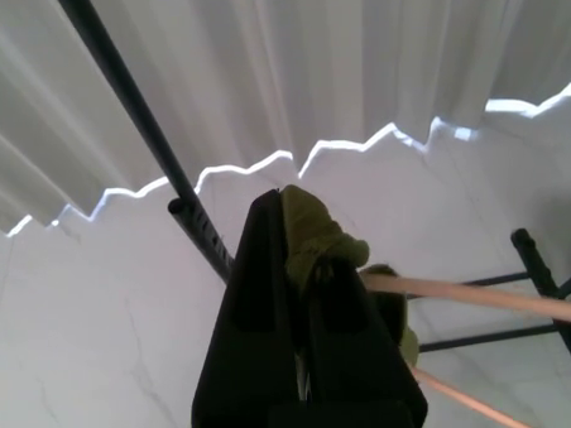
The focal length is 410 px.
what is distance of the spot at (185, 279) to the camera
Options: 27.4 inches | 50.8 inches | 7.9 inches | 14.7 inches
50.8 inches
what is distance of the spot at (354, 34) to the camera
Options: 42.2 inches | 71.0 inches | 25.1 inches
42.2 inches
what is distance of the spot at (552, 87) to the camera
Options: 233.6 inches | 111.6 inches | 489.2 inches | 53.3 inches
53.3 inches
what is distance of the spot at (150, 34) to the camera
Options: 9.2 inches | 38.7 inches | 18.9 inches
38.7 inches
what is distance of the spot at (426, 52) to the camera
Options: 20.7 inches | 4.3 inches | 45.1 inches | 9.5 inches
45.1 inches
what is distance of the spot at (488, 263) to the camera
Options: 46.7 inches | 95.1 inches
46.7 inches
